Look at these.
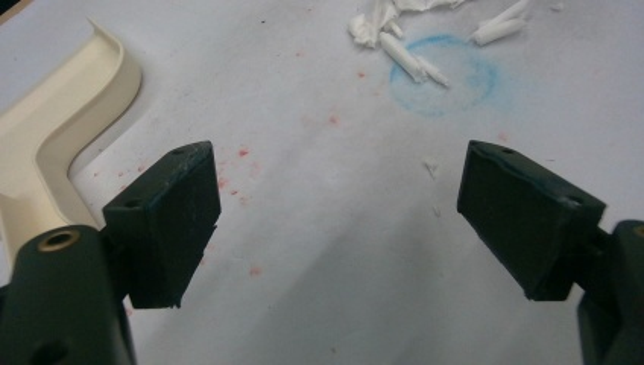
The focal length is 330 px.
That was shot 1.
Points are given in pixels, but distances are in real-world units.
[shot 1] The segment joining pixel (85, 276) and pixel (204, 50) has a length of 18.1 centimeters.
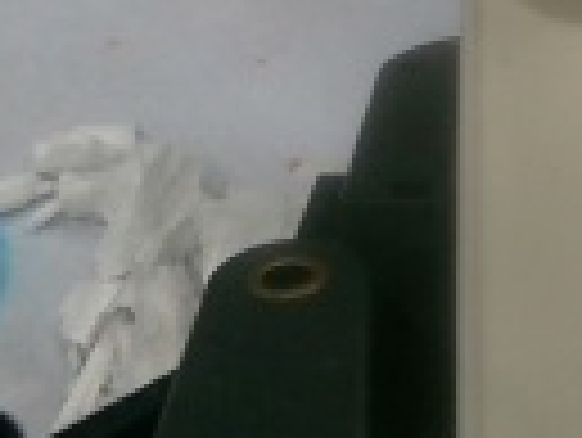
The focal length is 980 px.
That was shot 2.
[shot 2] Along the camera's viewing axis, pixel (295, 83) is 24.3 centimeters out.
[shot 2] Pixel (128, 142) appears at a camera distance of 23.3 centimeters.
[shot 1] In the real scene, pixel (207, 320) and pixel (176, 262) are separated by 5.7 centimeters, point to point.
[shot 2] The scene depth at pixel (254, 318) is 7.2 centimeters.
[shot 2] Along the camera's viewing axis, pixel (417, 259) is 8.1 centimeters out.
